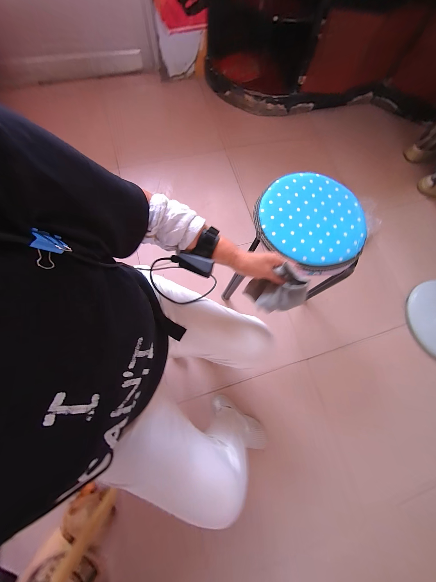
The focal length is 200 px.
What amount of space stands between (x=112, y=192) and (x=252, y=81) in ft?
4.91

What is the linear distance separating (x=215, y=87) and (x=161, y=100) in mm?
339

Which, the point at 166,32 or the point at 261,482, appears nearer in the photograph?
the point at 261,482

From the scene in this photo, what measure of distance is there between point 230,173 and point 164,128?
51.5 cm

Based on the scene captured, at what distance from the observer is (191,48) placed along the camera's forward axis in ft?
3.73

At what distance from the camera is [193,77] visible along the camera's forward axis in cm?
125.1

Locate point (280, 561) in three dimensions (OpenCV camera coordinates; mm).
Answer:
(229, 991, 728)

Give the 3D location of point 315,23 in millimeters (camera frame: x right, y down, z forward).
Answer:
(434, -1195, 887)

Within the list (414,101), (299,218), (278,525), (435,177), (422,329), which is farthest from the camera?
(414,101)

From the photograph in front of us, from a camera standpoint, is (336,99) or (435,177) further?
(336,99)

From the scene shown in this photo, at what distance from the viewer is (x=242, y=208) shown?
105.0 cm

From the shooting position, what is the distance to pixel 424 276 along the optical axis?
3.348ft

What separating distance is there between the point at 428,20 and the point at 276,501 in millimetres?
2324

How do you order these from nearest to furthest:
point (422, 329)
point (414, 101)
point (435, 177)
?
point (422, 329)
point (435, 177)
point (414, 101)

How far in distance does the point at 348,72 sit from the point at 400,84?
0.37m

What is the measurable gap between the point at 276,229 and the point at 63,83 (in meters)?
1.68

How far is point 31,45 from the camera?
1.09 m

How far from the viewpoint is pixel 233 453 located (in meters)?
0.44

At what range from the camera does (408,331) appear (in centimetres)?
91.3

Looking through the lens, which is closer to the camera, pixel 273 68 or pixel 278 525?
pixel 278 525

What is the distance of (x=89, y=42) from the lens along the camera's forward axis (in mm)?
1124

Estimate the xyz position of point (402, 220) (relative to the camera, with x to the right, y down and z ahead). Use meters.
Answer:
(1.012, -0.388, 1.087)

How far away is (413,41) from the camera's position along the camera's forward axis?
3.357 feet
